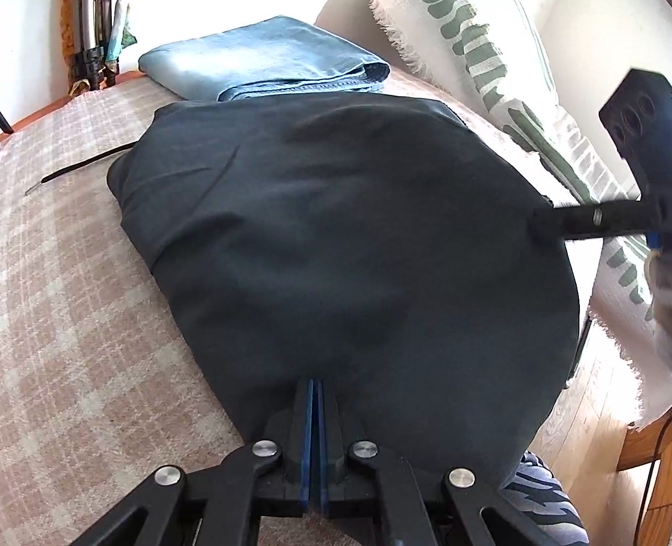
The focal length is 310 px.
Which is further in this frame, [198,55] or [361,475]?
[198,55]

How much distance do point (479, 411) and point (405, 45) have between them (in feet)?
2.110

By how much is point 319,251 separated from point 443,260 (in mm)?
58

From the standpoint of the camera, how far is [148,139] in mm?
169

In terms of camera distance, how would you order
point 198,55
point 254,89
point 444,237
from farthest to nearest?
point 198,55 → point 254,89 → point 444,237

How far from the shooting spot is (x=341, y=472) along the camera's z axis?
0.066 m

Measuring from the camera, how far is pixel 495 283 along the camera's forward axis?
134mm

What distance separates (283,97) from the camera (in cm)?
21.0

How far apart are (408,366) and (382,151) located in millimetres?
115

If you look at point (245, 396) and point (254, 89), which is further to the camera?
point (254, 89)

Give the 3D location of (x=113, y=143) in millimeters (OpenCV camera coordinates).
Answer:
(-190, -120, 206)

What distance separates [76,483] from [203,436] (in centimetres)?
6.9

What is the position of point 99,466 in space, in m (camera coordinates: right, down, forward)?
(-0.100, 0.080, 0.084)

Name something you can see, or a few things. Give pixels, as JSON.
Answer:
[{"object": "thin black cord", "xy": [59, 172]}, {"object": "checked tablecloth", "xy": [37, 295]}, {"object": "leaf-patterned throw", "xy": [492, 52]}]

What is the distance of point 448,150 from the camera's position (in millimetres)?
162

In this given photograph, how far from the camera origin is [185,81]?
0.260m

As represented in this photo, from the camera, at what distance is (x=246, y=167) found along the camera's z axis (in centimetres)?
16.2

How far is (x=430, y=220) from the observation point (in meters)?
0.148
